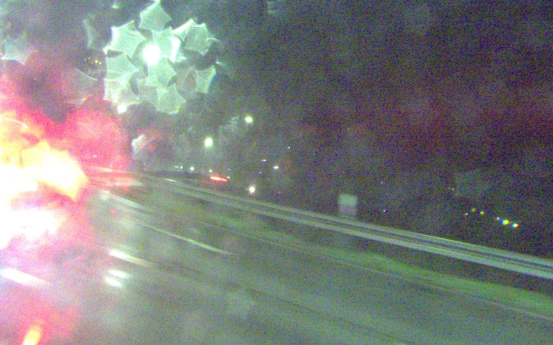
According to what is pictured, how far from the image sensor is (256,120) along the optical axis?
28.4 m

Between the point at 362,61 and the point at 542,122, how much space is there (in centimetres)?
917

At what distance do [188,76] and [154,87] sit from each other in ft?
25.7

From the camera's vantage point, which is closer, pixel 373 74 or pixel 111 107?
pixel 373 74

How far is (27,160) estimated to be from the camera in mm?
4762

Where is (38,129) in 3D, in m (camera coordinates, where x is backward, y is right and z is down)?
(-5.02, -2.64, -0.45)

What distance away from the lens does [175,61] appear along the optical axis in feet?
131

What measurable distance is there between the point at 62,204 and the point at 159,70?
38010 mm

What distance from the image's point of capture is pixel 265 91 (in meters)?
25.4

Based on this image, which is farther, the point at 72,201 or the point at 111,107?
the point at 111,107

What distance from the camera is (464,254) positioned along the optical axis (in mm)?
8788

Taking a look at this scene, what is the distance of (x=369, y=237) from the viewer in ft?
32.0

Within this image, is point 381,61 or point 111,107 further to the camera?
point 111,107

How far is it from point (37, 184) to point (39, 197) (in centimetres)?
15

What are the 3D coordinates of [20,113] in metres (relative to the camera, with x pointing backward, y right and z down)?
(-4.89, -2.79, -0.61)

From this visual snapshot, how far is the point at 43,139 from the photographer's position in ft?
16.2

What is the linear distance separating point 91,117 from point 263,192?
43.0 feet

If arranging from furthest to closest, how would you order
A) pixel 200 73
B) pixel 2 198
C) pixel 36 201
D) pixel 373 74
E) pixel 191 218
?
pixel 200 73 > pixel 373 74 > pixel 191 218 > pixel 36 201 > pixel 2 198

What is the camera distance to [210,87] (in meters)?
30.7

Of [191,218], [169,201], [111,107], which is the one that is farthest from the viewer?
[111,107]

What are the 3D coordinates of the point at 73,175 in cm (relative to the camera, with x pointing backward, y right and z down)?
(-539, -239, 4)

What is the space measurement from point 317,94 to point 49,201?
47.7ft

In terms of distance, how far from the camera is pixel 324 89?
19.3 meters
